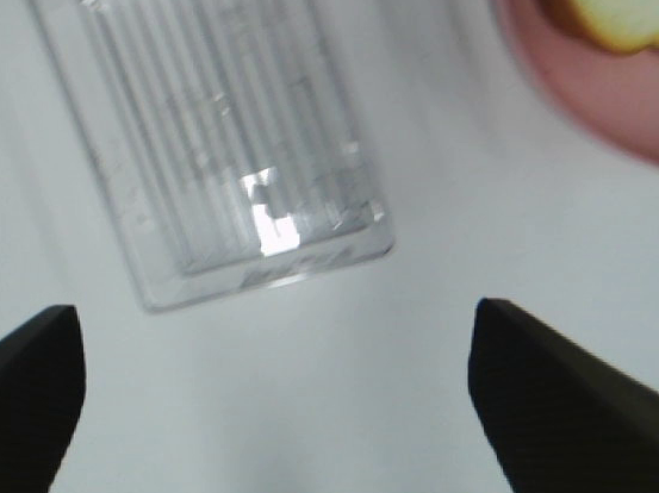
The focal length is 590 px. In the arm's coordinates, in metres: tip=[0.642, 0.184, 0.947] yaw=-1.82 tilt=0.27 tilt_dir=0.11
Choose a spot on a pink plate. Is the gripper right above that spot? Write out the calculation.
Pink plate: pixel (607, 91)
Where the gripper would land: (304, 202)
Offset right in the image ≈ 0.157 m
Offset up in the image ≈ 0.065 m
Image right, in the arm's axes = (cos(yaw), sin(yaw)) = (cos(-1.82), sin(-1.82)) = (-0.247, -0.969)
Image up, in the arm's axes = (-sin(yaw), cos(yaw)) = (0.969, -0.247)
Move = offset right × image right + offset up × image up = 0.157 × (-0.247, -0.969) + 0.065 × (0.969, -0.247) = (0.024, -0.168) m
Target = tip + move = (0.642, 0.184) + (0.024, -0.168) = (0.666, 0.016) m
Length of the move = √(0.024² + (-0.168)²) = 0.170 m
Lined up (within 0.02 m)? 0.170 ≥ 0.02, so no
